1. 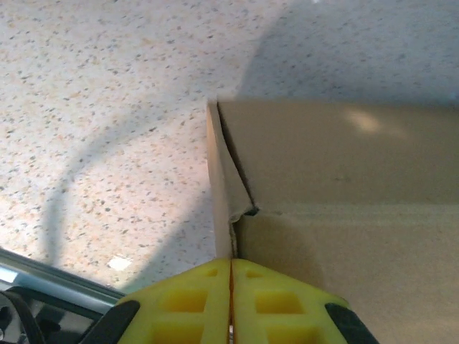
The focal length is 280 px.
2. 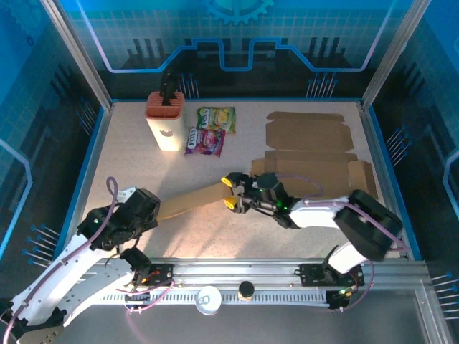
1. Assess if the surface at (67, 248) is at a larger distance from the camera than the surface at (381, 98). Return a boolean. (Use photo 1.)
false
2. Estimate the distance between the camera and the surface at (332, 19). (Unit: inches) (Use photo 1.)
roughly 10.3 inches
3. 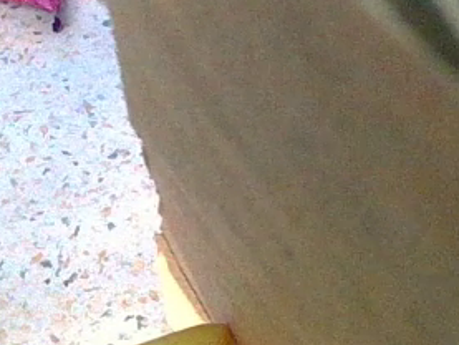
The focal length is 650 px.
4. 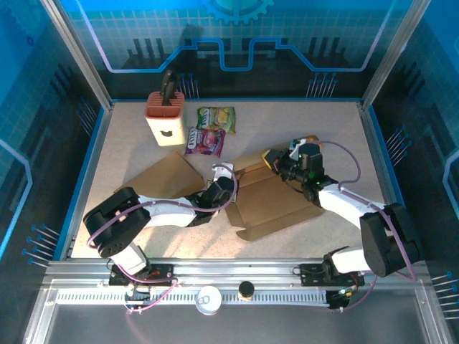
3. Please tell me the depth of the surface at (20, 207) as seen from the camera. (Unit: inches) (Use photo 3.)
roughly 7.5 inches
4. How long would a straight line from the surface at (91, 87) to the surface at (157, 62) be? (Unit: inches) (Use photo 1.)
roughly 2.3 inches
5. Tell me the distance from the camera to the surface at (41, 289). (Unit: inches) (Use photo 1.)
roughly 8.8 inches
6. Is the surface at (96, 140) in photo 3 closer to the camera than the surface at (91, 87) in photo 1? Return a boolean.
true
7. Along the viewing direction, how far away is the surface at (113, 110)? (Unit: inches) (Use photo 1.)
roughly 9.3 inches
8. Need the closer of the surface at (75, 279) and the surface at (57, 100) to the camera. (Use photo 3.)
the surface at (75, 279)
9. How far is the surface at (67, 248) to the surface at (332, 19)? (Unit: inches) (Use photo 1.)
roughly 12.3 inches
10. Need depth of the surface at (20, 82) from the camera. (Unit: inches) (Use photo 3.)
roughly 8.3 inches
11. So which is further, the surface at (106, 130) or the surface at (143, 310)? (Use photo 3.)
the surface at (106, 130)
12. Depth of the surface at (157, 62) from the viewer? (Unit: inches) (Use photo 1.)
roughly 9.5 inches
